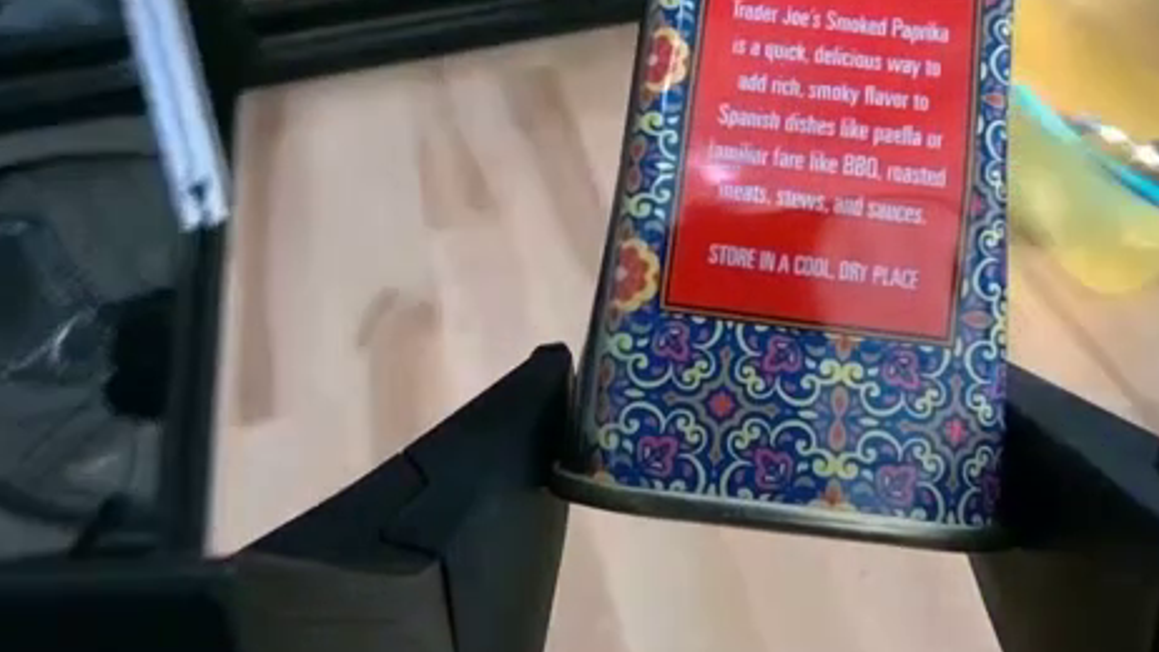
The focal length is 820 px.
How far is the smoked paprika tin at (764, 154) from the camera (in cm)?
8.3
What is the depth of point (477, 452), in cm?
7.5
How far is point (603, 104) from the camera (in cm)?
48.4
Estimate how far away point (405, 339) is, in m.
0.368
